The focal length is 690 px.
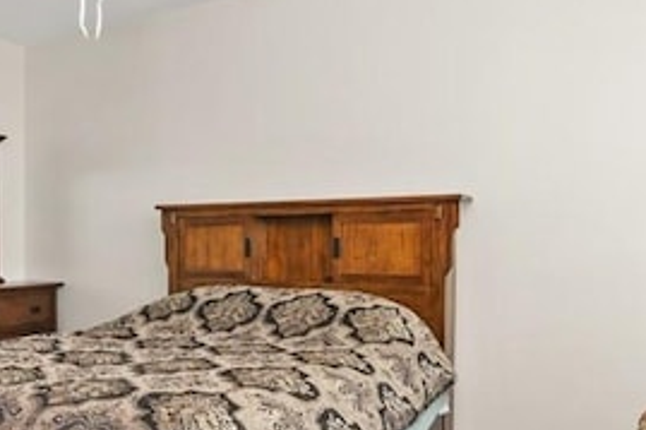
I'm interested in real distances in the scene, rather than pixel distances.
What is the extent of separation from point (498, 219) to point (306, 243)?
1027mm

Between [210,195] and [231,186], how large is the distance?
0.17m

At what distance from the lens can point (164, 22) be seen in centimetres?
453

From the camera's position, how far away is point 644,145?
3400mm

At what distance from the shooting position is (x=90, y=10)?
441 cm

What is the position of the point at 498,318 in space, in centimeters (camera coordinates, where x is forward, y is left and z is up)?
(362, -82, -52)

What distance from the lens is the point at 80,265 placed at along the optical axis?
15.7 feet

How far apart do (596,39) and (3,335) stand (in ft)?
12.4

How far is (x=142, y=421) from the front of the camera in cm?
170

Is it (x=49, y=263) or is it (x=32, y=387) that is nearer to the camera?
(x=32, y=387)

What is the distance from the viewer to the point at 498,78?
12.1 ft

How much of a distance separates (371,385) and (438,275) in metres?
1.14

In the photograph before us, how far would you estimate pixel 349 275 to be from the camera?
377 centimetres

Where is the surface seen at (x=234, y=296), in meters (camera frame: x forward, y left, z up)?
(3.63, 0.49, -0.44)

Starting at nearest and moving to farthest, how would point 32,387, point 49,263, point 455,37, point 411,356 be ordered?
point 32,387, point 411,356, point 455,37, point 49,263

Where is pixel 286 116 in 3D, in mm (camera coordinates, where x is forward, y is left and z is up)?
(4143, 239, 571)

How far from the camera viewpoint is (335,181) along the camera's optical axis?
3.99m

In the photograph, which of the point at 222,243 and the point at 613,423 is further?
the point at 222,243

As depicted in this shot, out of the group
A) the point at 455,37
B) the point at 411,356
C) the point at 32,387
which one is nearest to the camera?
the point at 32,387

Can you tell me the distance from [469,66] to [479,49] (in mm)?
89

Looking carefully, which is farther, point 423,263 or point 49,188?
point 49,188

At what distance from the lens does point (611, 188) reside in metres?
3.45

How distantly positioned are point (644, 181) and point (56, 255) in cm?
369
